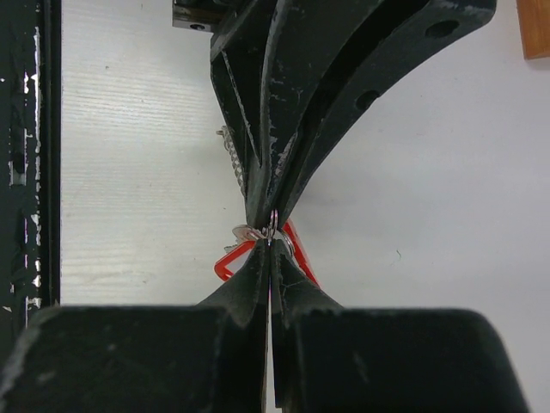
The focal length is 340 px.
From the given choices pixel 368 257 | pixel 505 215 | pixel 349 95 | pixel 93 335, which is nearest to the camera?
pixel 93 335

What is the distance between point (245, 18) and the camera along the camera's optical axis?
0.101 m

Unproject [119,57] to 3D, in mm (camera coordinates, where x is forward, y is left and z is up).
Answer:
(270, 126, 122)

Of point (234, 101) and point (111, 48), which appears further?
point (111, 48)

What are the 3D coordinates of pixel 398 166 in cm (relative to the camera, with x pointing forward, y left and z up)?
(33.1, -12.2, 4.1)

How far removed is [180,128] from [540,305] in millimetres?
436

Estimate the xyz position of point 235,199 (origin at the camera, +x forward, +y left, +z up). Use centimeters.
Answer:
(29.6, 3.5, 0.7)

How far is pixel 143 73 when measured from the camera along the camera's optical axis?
0.274m

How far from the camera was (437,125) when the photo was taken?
0.340 meters

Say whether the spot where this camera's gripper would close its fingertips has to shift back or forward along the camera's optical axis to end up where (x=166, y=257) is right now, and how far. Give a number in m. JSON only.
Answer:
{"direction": "forward", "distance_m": 0.136}

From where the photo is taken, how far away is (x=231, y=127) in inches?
6.14

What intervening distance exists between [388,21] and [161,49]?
245 mm

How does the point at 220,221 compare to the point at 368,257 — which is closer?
the point at 220,221

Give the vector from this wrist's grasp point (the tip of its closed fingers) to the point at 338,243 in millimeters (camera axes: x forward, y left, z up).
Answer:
(171, -62, -17)

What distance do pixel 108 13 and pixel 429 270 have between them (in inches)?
14.77

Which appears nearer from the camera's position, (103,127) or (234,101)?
(234,101)

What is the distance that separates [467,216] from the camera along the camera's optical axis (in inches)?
13.91

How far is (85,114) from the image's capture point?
26.6 cm

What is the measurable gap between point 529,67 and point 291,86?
1.307ft

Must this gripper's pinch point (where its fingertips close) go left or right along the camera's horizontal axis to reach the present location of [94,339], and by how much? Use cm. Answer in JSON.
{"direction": "left", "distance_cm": 1.6}

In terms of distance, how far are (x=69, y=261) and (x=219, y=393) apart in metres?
0.286

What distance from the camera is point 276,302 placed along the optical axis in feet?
0.267

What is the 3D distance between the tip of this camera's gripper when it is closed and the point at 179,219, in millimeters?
159

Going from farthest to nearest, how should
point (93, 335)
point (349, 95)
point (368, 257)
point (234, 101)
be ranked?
point (368, 257)
point (234, 101)
point (349, 95)
point (93, 335)

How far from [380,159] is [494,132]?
14.0 centimetres

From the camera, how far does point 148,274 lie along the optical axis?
283 mm

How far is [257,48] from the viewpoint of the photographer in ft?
0.403
